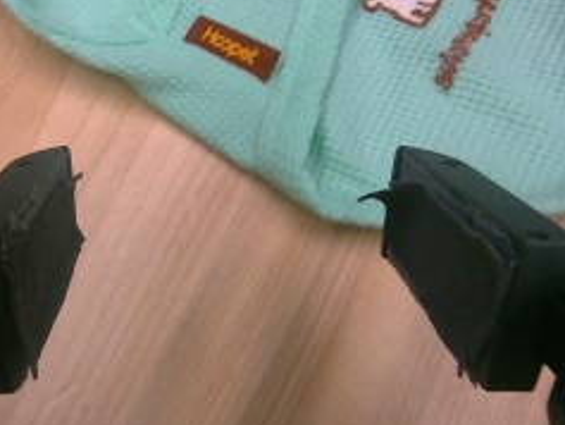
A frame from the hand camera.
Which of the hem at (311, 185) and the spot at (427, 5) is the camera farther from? spot at (427, 5)
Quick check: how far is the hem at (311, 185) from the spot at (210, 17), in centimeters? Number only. 7.0
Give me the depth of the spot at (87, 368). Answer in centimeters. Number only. 13.0
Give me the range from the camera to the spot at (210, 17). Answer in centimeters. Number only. 16.9
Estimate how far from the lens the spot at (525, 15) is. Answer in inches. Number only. 6.8
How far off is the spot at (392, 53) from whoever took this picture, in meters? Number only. 0.167
